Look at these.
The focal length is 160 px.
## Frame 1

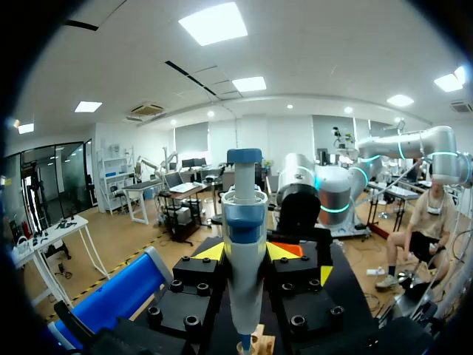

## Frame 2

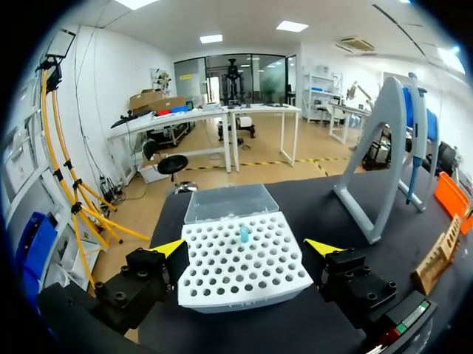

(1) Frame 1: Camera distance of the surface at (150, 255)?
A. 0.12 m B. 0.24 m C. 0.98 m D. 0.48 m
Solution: B. 0.24 m
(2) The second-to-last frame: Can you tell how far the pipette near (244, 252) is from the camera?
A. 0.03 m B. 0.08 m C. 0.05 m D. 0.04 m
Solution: B. 0.08 m
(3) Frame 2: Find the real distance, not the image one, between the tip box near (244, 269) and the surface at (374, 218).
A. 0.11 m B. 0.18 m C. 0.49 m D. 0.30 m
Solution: D. 0.30 m
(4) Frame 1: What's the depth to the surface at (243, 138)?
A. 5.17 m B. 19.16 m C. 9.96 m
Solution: A. 5.17 m
